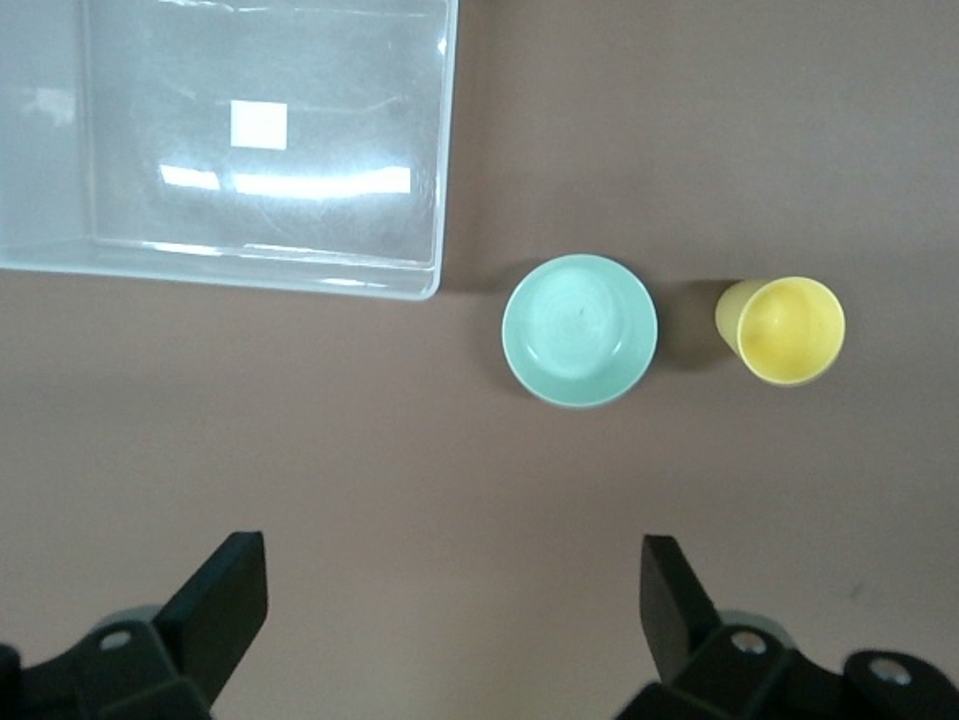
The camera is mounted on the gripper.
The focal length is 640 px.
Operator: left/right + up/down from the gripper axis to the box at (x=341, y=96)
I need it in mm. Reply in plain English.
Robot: The sideways and vertical offset from the gripper's axis to the box at (x=341, y=96) is 110 mm to the left and 219 mm up.
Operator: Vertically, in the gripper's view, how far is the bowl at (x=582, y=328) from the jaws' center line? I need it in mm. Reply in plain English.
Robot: 32 mm up relative to the gripper axis.
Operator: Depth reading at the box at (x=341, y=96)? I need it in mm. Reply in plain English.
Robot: The camera is 506 mm from the box at (x=341, y=96).
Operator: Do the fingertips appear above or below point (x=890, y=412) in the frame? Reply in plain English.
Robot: In the frame, the fingertips are below point (x=890, y=412).
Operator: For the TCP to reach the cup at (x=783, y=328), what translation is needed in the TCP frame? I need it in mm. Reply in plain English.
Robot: To get to the cup at (x=783, y=328): 239 mm to the right, 35 mm up and 342 mm forward.
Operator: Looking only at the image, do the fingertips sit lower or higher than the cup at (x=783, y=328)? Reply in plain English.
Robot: In the image, the fingertips appear lower than the cup at (x=783, y=328).
